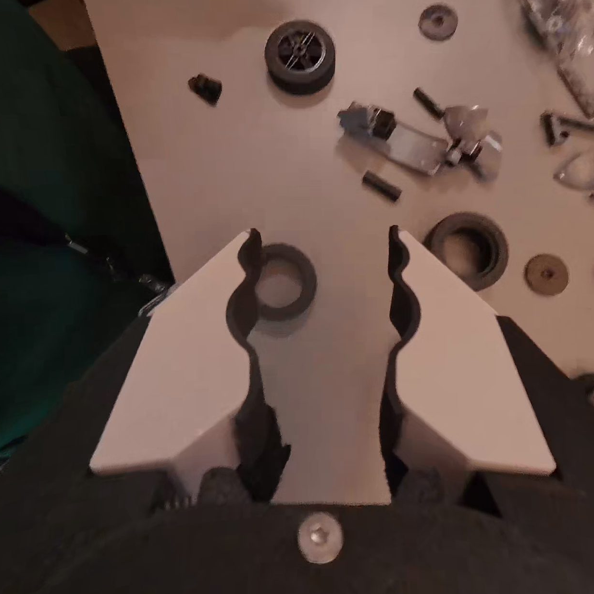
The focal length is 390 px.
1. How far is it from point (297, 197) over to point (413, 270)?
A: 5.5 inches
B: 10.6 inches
A: 5.5 inches
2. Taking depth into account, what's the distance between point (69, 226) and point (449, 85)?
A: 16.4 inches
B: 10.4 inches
B: 10.4 inches
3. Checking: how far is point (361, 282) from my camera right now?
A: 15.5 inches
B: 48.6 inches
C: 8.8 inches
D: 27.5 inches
C: 8.8 inches
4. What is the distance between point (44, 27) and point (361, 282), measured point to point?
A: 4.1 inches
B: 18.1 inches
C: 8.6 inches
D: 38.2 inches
D: 38.2 inches
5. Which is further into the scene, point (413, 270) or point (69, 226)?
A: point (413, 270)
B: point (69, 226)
B: point (69, 226)
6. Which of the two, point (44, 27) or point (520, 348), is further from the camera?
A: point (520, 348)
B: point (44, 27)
B: point (44, 27)
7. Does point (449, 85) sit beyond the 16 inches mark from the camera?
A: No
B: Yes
A: No
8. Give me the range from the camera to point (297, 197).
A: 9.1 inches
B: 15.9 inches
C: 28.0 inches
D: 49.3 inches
A: 9.1 inches
